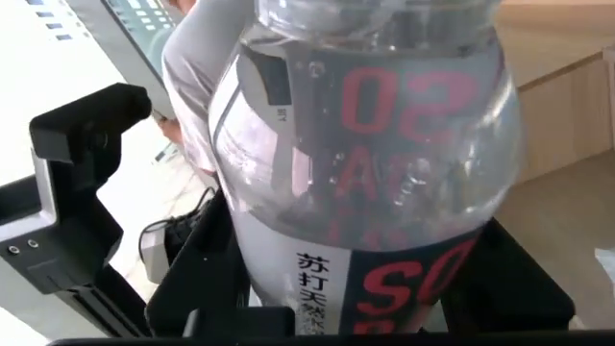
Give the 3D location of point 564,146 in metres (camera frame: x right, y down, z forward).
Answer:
(0.599, -0.057, 0.723)

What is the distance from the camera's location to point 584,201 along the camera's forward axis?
2.084 ft

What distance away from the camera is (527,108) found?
2.236ft

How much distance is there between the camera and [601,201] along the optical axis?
619 mm

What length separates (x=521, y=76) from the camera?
0.690 meters

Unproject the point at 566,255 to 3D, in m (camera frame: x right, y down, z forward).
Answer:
(0.474, 0.154, 0.568)

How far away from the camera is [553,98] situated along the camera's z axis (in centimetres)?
67.2

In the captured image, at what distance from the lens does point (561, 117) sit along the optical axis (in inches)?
27.27

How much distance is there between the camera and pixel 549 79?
0.653m

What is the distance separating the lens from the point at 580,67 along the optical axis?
63.2cm

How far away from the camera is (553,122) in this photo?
2.292ft
